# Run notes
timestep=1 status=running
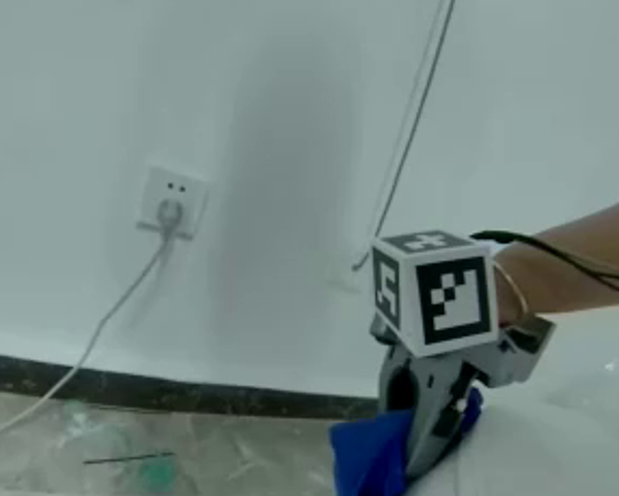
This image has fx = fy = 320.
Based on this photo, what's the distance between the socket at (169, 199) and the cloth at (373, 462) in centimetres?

roughly 42.7 cm

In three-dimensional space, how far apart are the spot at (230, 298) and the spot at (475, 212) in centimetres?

roughly 54.5 cm

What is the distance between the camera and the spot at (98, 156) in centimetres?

roughly 40.3 cm

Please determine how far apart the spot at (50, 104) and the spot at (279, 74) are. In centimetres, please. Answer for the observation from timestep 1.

roughly 30.7 cm

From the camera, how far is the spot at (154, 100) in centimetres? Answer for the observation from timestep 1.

roughly 41.4 cm

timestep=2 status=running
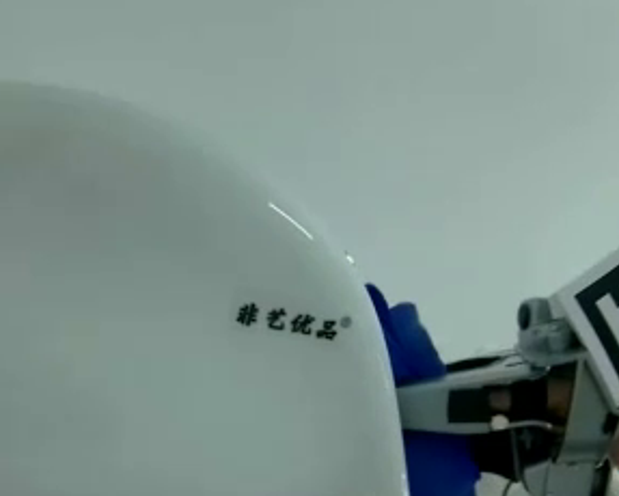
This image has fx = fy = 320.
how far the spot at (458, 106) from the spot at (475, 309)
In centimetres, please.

roughly 43.1 cm

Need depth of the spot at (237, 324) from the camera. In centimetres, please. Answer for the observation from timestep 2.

roughly 13.2 cm

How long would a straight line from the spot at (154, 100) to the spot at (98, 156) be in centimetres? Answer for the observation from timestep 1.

roughly 10.5 cm

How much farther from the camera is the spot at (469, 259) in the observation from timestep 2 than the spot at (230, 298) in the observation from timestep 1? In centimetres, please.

10.9 cm

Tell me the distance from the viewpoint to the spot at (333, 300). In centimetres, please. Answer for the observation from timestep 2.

roughly 14.6 cm

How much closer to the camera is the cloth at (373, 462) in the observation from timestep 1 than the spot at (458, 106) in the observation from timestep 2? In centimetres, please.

30.2 cm

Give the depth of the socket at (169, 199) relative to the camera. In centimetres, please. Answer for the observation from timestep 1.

roughly 45.8 cm

